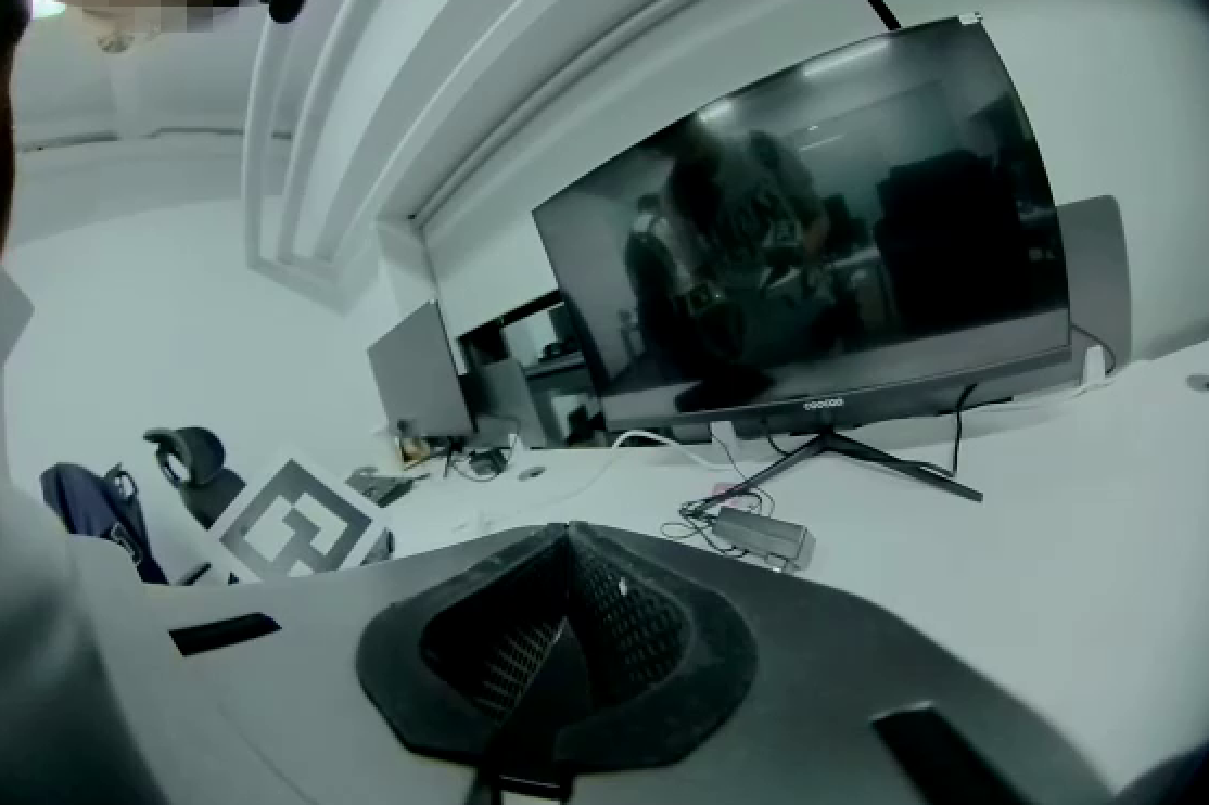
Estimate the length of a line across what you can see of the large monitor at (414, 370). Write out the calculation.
Real size ≈ 35.6 cm
Opposite edges: (401, 325), (435, 437)
Apparent size = sqrt((435 - 401)^2 + (437 - 325)^2) = 117 px
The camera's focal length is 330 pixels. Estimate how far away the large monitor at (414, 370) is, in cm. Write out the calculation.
Distance = focal length * real size / apparent size = 330 * 35.6 / 117 = 100.4 cm
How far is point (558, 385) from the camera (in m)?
1.202
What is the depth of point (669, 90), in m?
0.636
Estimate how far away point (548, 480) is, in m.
0.643
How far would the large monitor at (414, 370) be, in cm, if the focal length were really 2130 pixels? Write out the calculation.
Distance = focal length * real size / apparent size = 2130 * 35.6 / 117 = 648.1 cm
